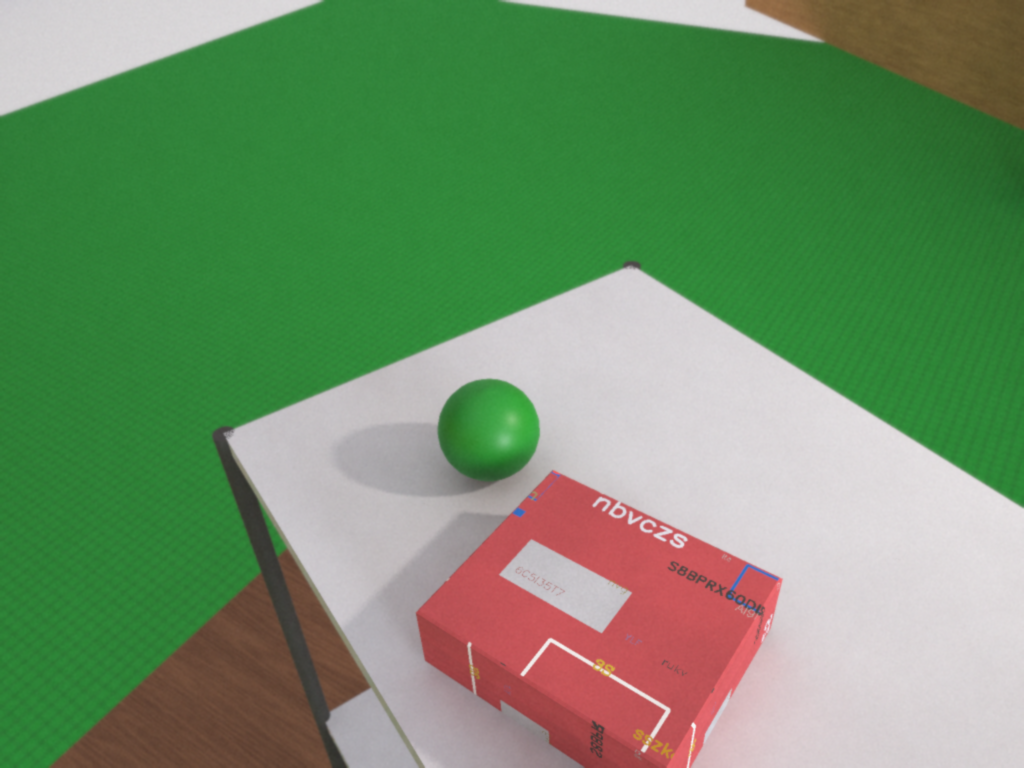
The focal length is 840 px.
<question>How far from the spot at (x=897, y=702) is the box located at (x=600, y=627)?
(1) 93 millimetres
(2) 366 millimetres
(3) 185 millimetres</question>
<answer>(1)</answer>
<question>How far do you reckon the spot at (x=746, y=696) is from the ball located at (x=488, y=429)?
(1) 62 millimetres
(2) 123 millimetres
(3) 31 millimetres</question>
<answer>(2)</answer>
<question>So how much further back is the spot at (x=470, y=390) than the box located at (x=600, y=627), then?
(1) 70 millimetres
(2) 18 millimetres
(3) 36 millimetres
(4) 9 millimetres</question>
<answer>(1)</answer>
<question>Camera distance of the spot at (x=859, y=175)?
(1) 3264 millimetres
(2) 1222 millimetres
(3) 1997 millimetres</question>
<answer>(1)</answer>
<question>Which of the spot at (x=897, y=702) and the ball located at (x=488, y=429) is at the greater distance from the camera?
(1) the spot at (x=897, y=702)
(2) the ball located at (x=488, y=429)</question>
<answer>(2)</answer>
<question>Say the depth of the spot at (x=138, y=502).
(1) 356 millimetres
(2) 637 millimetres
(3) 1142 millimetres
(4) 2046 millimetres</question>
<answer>(4)</answer>
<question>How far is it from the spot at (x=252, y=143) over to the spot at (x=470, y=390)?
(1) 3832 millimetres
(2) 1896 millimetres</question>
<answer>(1)</answer>
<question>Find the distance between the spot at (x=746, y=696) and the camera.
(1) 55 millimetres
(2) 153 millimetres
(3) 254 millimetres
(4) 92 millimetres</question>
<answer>(3)</answer>
